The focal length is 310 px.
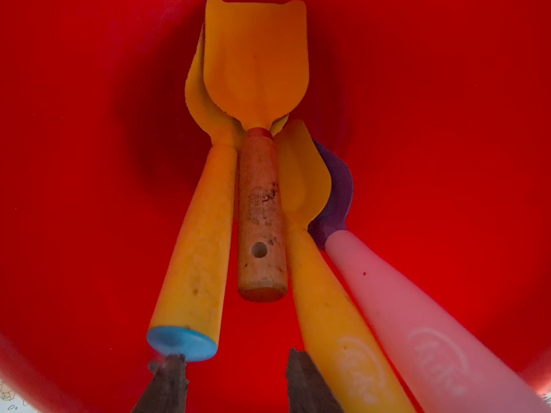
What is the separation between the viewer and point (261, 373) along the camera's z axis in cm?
12.6

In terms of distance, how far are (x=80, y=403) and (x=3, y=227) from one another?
0.171 feet

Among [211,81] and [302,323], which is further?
[211,81]

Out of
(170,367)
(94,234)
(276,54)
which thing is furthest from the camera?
(276,54)

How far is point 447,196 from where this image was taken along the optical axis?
0.152 meters

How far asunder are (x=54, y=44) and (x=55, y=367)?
9.7 cm

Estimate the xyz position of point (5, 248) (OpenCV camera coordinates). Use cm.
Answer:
(-7.9, 1.2, 8.2)

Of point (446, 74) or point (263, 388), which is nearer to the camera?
point (263, 388)

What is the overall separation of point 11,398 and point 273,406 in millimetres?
300

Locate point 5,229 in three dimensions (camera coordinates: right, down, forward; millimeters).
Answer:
(-80, 7, 84)

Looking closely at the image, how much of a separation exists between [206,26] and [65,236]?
9.9 centimetres

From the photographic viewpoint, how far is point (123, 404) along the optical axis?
91 mm

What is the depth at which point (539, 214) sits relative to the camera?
4.99 inches

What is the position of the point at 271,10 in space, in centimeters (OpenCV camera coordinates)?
(-0.3, -8.4, 13.9)

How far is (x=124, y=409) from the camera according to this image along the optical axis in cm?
9.1

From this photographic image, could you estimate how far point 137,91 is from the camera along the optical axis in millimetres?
140

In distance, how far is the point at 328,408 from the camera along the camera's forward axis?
0.078 meters

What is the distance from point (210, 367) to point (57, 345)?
0.181 ft

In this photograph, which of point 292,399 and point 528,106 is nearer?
point 292,399

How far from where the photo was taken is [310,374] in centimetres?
8.7

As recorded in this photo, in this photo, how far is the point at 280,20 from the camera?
0.140 m

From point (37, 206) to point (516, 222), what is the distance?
0.172 meters

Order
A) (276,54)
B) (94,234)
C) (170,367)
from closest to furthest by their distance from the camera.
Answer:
(170,367), (94,234), (276,54)
